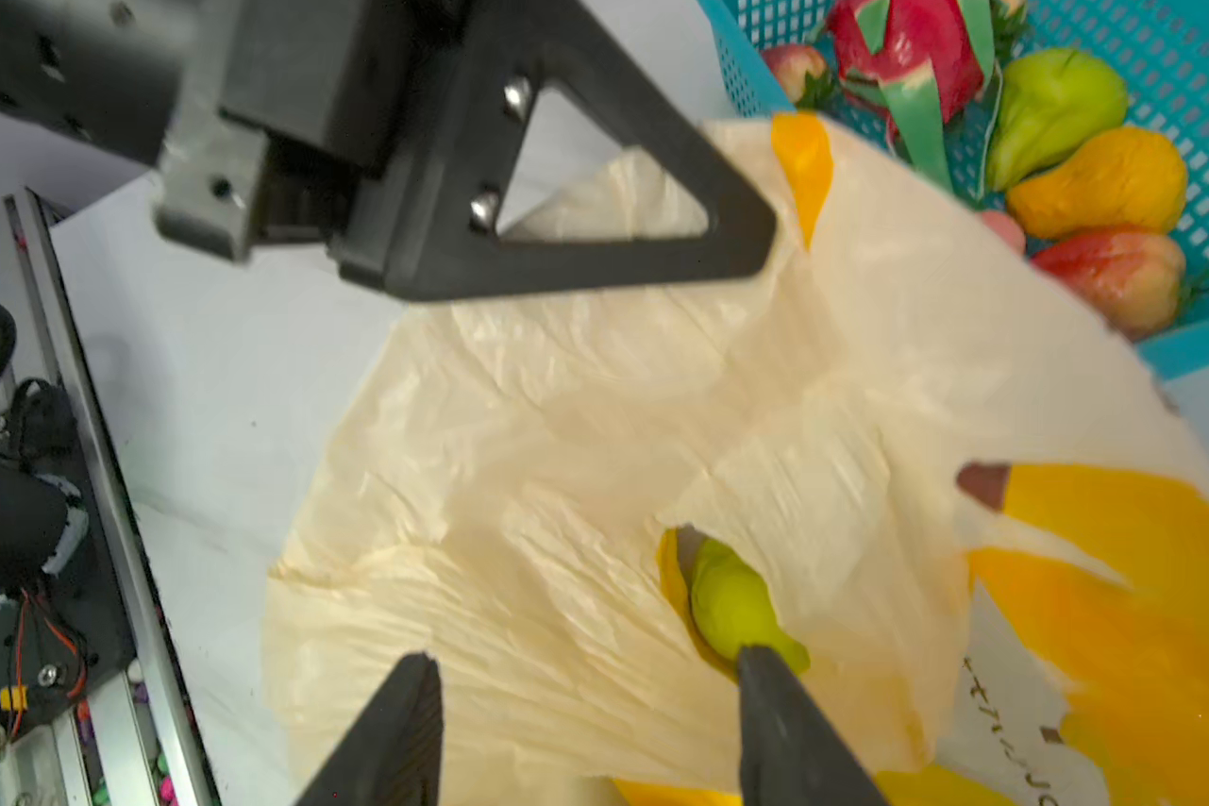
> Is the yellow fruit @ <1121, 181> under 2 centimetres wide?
nope
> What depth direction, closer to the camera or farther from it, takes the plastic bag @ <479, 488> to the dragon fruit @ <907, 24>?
farther
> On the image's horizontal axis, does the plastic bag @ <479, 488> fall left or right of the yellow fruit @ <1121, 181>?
left
